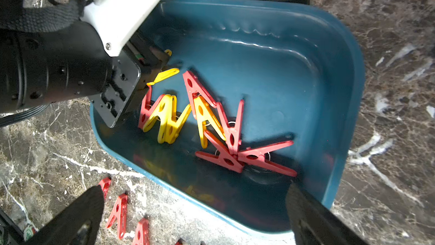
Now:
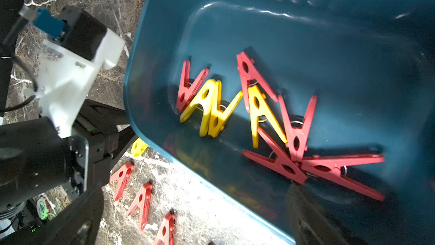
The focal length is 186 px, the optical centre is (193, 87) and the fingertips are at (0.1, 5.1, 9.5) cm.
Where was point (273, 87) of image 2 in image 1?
[213, 96]
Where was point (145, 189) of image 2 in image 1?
[120, 199]
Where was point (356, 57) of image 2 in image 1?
[269, 66]
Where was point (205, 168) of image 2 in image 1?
[168, 173]
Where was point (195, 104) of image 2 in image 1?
[154, 116]
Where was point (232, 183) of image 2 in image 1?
[189, 182]
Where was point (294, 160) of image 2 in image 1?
[232, 153]
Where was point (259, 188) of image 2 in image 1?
[210, 182]
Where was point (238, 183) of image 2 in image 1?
[194, 181]
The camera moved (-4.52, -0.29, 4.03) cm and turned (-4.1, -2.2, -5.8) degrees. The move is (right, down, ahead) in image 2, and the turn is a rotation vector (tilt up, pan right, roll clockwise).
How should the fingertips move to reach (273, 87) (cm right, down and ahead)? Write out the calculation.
Match in image 1: (213, 96)
Lens distortion: small
With the camera's turn undone = (213, 96) rotated by (4.1, 2.2, 5.8) degrees = (220, 85)
Parallax in x = 220 − 273 = -53 px
Pixels from centre = 220 − 193 = 27 px
Depth = (focal length × move right − pixels from centre × move ahead) / parallax = (186 × (-4.52) − 27 × 4.03) / (-53) = (-840.72 − 108.81) / (-53) = -949.53 / (-53) = 17.9 cm
Right of the camera = (x − centre x) × depth / focal length = (273 − 193) × 17.9 / 186 = 7.7 cm
Down from the camera = (y − centre y) × depth / focal length = (87 − 87) × 17.9 / 186 = 0.0 cm
From the fingertips = (right, down, depth) − fingertips = (7.7, 0.0, 17.9) − (0.1, 5.1, 9.5) = (7.6, -5.1, 8.4) cm
Between the fingers? no
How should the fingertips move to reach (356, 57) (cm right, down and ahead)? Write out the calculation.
Match in image 1: (269, 66)
Lens distortion: small
With the camera's turn undone = (269, 66) rotated by (4.1, 2.2, 5.8) degrees = (281, 60)
Parallax in x = 281 − 356 = -75 px
Pixels from centre = 281 − 193 = 88 px
Depth = (focal length × move right − pixels from centre × move ahead) / parallax = (186 × (-4.52) − 88 × 4.03) / (-75) = (-840.72 − 354.64) / (-75) = -1195.36 / (-75) = 15.9 cm
Right of the camera = (x − centre x) × depth / focal length = (356 − 193) × 15.9 / 186 = 13.9 cm
Down from the camera = (y − centre y) × depth / focal length = (57 − 87) × 15.9 / 186 = -2.6 cm
From the fingertips = (right, down, depth) − fingertips = (13.9, -2.6, 15.9) − (0.1, 5.1, 9.5) = (13.8, -7.7, 6.4) cm
Between the fingers? no
